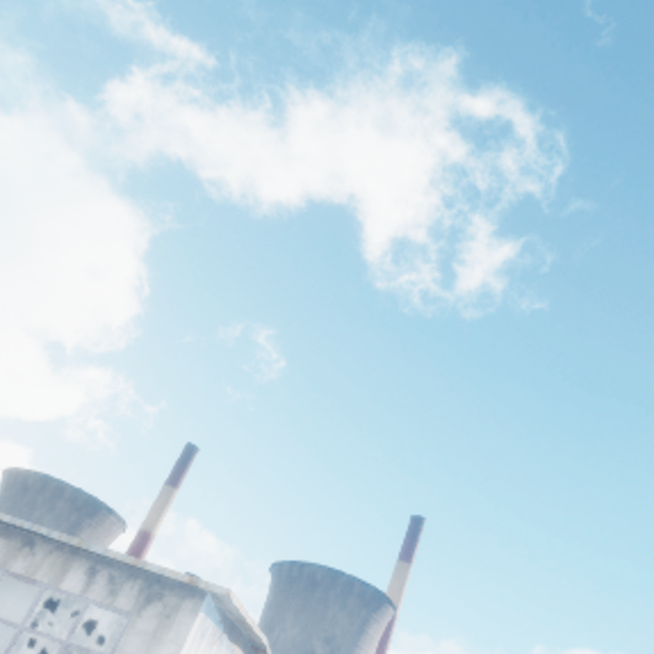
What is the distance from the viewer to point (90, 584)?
17.5 metres

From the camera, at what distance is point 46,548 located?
18.0 metres

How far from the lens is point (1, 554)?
17952mm

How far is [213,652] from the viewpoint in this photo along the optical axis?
19.5 metres

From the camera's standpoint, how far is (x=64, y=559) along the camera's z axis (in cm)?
1785

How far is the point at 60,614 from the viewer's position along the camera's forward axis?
2915cm

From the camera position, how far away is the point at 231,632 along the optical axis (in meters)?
20.9
